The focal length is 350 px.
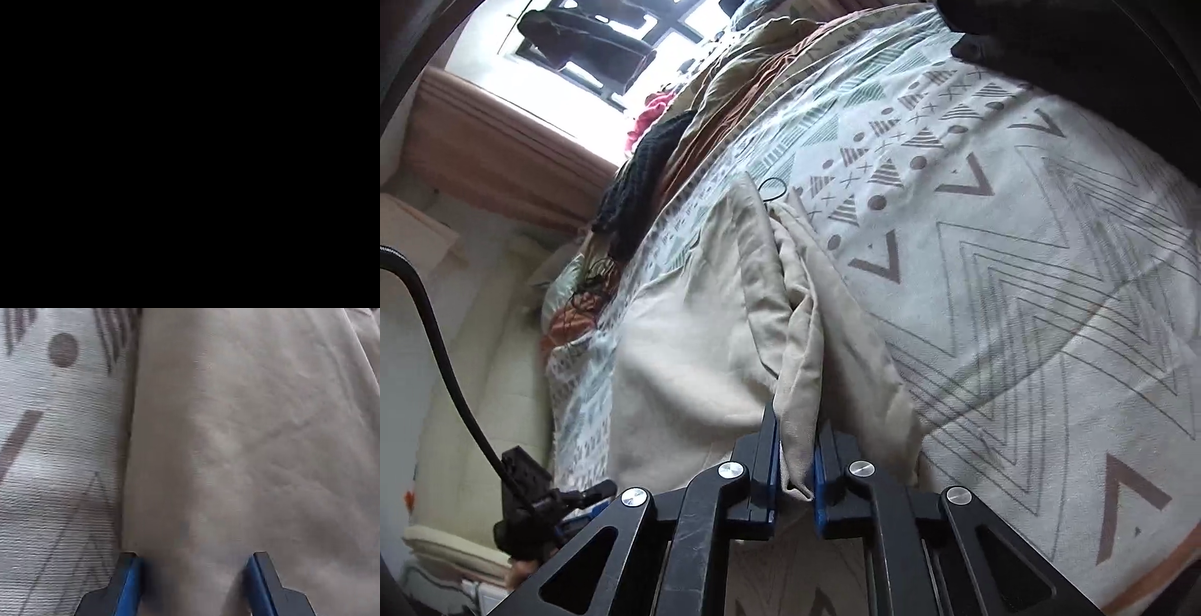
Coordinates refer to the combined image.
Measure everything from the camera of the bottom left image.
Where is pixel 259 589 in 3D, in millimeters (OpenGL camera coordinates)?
(22, -41, -103)

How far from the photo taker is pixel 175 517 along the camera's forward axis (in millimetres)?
124

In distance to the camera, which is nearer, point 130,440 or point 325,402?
point 130,440

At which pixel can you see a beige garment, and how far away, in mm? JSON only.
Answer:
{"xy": [274, 395], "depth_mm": 158}

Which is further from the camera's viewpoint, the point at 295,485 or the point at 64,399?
the point at 295,485

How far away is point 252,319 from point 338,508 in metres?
0.11

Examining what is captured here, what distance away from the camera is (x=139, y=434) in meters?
0.14

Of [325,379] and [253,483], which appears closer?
[253,483]

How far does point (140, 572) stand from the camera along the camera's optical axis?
117 mm

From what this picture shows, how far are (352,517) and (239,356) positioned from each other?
109 millimetres

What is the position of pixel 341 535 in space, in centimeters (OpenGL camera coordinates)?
(8.3, -4.0, -17.2)

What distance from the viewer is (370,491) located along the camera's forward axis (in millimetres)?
192

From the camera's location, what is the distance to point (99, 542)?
13.1 centimetres

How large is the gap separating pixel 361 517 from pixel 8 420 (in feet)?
0.61

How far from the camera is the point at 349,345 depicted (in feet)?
0.67

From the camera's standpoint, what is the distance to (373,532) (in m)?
0.19

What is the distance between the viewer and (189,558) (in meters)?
0.12

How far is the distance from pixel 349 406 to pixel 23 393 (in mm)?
176
